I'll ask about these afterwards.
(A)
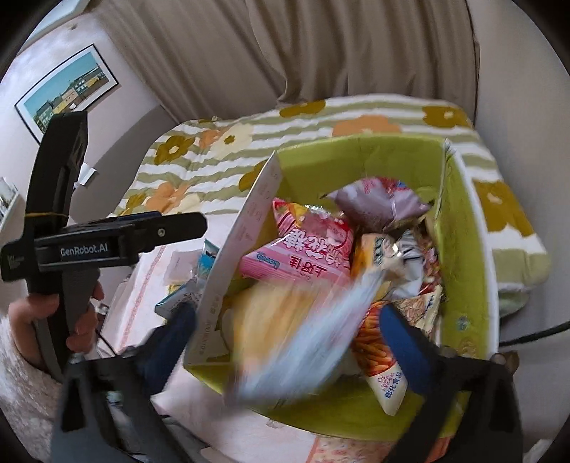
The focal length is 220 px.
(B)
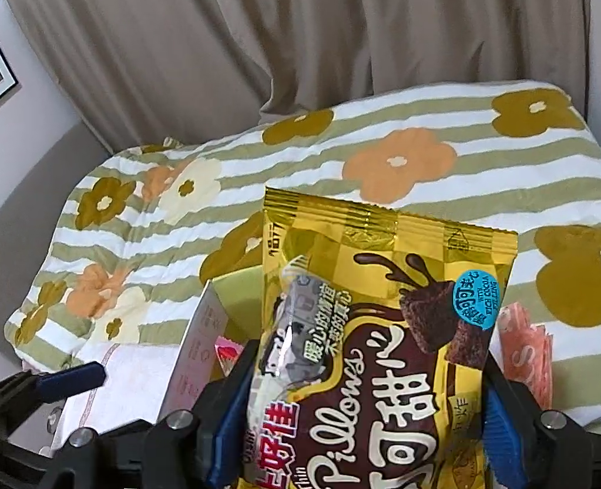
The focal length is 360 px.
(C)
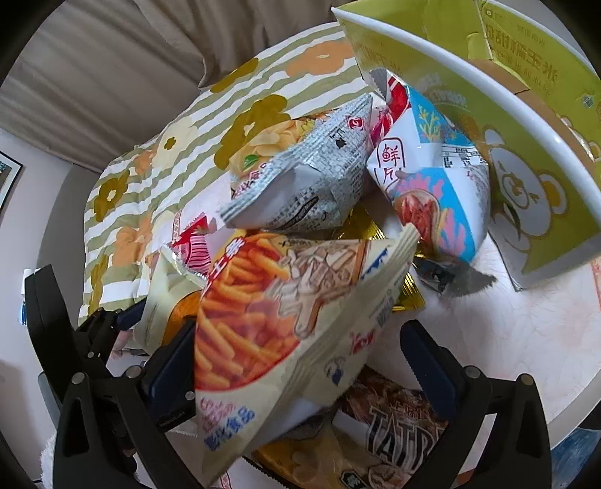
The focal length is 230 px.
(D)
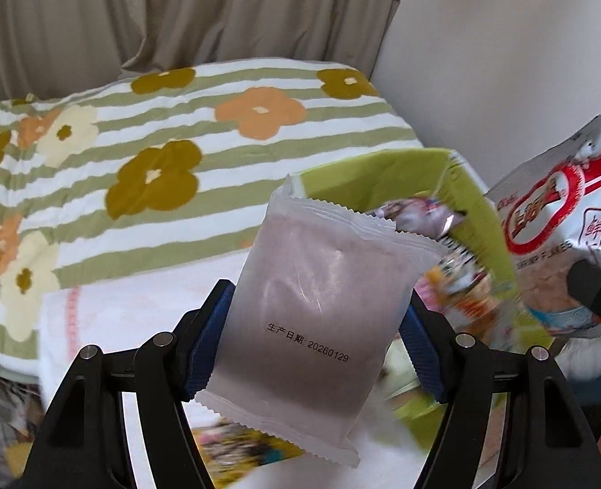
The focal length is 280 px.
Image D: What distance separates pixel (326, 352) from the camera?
96mm

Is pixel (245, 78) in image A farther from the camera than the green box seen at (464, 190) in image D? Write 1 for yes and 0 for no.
1

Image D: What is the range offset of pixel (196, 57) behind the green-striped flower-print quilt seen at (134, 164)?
303mm

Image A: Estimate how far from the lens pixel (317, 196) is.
323mm

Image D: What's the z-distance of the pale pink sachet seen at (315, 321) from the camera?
97mm

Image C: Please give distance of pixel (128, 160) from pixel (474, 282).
1426mm

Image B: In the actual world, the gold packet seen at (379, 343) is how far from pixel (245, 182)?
1050mm

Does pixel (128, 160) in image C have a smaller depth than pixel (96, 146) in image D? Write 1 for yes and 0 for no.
0

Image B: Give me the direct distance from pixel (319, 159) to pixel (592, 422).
903mm

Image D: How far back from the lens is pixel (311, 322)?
97mm

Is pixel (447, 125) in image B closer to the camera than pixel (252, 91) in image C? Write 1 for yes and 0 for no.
0

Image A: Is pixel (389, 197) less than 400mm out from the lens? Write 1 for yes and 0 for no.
1

